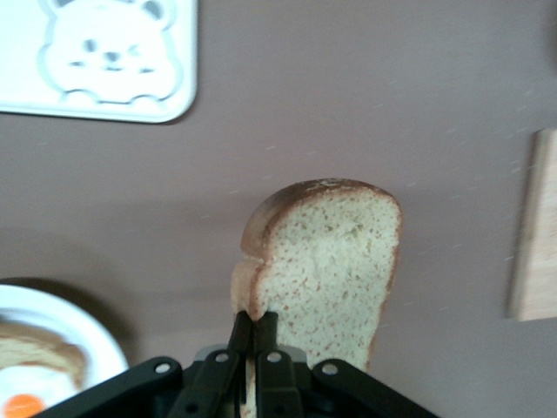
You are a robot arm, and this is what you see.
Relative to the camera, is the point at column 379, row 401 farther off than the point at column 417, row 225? Nope.
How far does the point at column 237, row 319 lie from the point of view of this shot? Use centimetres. The depth is 15.0 cm.
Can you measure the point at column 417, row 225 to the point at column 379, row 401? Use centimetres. approx 31.9 cm
